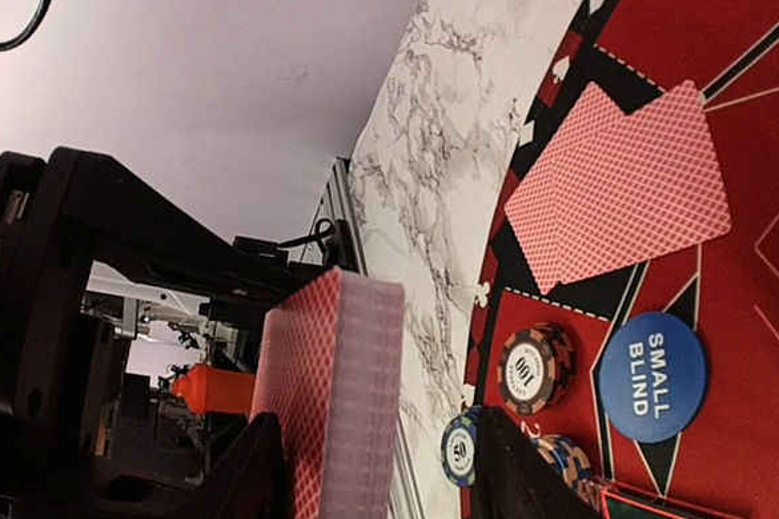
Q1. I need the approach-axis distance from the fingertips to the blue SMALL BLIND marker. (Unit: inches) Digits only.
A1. 1.4

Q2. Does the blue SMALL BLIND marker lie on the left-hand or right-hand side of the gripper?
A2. right

